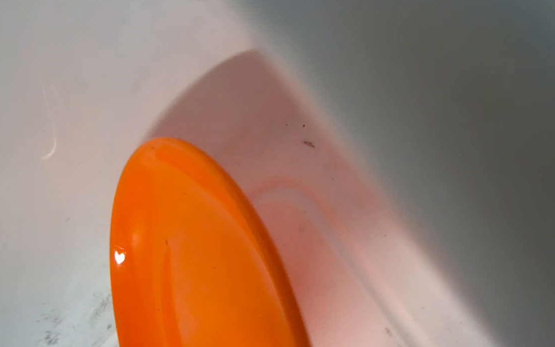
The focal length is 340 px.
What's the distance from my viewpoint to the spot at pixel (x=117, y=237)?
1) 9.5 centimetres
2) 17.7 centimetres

2)

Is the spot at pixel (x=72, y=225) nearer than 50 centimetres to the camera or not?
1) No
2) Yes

2)

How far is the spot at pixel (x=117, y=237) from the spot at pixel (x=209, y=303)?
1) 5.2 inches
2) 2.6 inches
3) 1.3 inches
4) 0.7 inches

2)

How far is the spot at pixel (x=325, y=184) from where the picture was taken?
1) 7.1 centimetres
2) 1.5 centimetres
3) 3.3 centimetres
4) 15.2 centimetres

4)

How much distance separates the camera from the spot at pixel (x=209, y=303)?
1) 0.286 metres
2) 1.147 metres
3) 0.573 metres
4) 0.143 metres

4)

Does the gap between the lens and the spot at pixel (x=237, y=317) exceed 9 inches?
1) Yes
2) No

2)

